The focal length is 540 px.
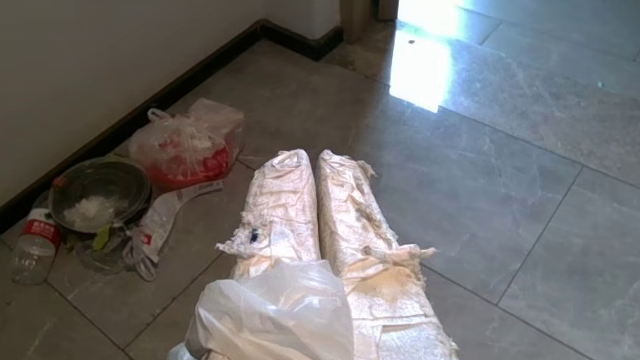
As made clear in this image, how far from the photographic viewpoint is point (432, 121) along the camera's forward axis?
1.16 metres

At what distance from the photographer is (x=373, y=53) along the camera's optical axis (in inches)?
52.64

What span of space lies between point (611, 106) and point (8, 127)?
1.19 metres

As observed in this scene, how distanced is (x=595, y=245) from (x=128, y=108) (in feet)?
3.01

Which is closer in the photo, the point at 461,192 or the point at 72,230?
the point at 72,230

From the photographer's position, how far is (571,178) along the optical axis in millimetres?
1051

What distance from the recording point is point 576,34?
138.7 cm

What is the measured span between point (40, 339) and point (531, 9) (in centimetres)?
138.0

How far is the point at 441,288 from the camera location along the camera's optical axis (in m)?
0.88

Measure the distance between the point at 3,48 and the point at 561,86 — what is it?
111.3 centimetres

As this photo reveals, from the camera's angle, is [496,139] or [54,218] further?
[496,139]

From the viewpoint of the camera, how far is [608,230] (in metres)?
0.97

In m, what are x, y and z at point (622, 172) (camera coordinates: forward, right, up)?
(1.061, 0.559, 0.012)

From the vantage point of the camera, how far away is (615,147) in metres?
1.11

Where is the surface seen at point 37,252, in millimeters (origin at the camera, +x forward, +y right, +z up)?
(879, -487, -125)

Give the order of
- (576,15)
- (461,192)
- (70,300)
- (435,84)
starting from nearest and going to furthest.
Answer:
(70,300) → (461,192) → (435,84) → (576,15)

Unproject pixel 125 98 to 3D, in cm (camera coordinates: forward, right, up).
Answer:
(109.1, -40.5, 16.7)

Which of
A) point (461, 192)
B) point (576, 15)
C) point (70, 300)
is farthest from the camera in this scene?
point (576, 15)

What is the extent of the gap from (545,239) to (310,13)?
2.305 feet

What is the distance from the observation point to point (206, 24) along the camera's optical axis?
1.20 m

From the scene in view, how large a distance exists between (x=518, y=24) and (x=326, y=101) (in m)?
0.57

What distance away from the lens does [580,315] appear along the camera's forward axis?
853 mm

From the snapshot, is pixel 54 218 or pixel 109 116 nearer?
pixel 54 218
